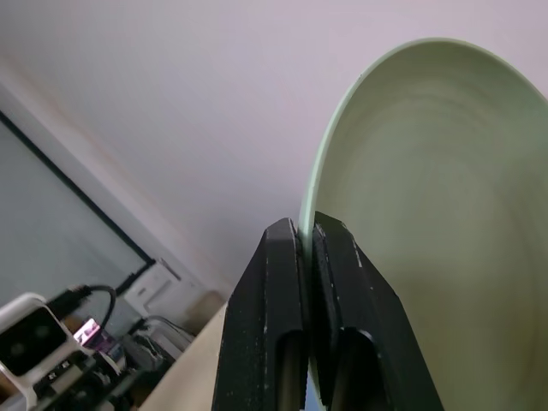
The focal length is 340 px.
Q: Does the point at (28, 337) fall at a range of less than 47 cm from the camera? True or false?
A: true
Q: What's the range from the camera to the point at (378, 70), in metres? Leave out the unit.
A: 0.115
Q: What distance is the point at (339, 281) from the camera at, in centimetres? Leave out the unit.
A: 6.6
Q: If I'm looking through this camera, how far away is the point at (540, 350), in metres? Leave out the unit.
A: 0.146
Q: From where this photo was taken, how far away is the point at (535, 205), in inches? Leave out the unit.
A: 6.4
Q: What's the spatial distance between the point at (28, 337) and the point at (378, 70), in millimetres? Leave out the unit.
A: 286
